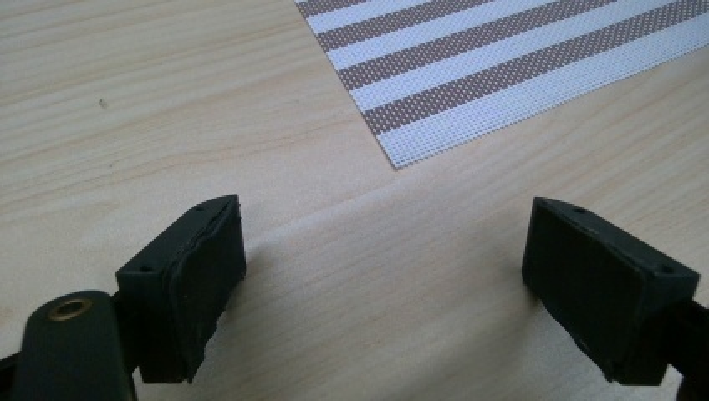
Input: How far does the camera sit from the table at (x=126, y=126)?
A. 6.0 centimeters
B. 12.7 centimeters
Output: B.
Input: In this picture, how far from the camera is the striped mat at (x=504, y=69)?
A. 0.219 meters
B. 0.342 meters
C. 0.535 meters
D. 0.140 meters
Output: D.
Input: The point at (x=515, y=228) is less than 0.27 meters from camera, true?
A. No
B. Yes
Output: B.
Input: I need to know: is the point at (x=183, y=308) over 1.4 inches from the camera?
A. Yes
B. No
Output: A.
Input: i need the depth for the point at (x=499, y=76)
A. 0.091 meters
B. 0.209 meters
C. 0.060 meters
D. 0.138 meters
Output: D.
